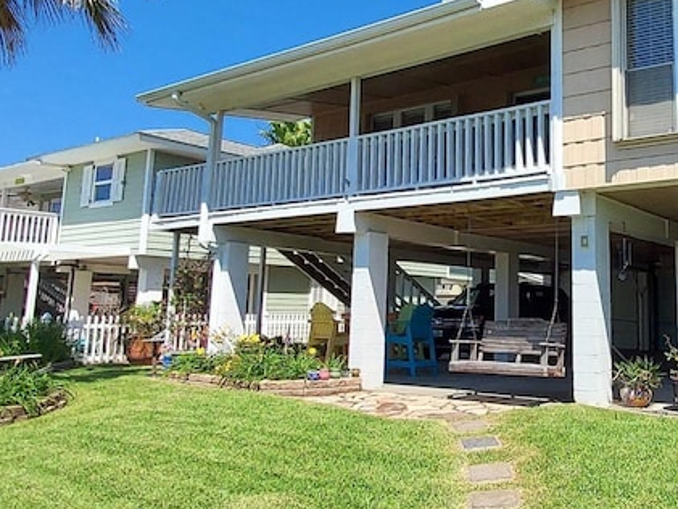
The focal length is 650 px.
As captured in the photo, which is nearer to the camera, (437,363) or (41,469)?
(41,469)

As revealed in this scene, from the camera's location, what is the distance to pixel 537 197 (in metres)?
8.75

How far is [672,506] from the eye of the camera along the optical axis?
4.20 meters

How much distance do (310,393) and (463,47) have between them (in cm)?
564

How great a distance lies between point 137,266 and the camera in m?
19.7

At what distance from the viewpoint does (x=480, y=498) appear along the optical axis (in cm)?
513

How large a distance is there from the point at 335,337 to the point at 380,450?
8.31m

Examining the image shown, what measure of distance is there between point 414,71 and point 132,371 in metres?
7.83

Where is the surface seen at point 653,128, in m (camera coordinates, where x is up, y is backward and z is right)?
(1.53, -7.04, 3.78)

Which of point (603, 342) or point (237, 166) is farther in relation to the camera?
point (237, 166)

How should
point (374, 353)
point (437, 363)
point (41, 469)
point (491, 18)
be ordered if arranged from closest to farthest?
point (41, 469) < point (491, 18) < point (374, 353) < point (437, 363)

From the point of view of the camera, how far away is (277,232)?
14.2 meters

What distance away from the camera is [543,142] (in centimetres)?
835

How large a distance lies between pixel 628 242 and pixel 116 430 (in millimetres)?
7611

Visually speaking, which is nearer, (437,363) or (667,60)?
(667,60)

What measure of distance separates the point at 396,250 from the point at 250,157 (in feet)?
11.0

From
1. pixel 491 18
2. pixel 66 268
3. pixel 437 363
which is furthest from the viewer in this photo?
pixel 66 268

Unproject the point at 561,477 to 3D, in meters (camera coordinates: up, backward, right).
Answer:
(-1.83, -5.16, 1.84)

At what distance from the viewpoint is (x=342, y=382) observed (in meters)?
10.4

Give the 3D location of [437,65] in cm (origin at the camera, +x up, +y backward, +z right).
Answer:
(341, -1134, 181)

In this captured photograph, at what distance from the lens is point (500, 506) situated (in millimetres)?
4901

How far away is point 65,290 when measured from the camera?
25.7 metres

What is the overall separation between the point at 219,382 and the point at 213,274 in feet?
10.8
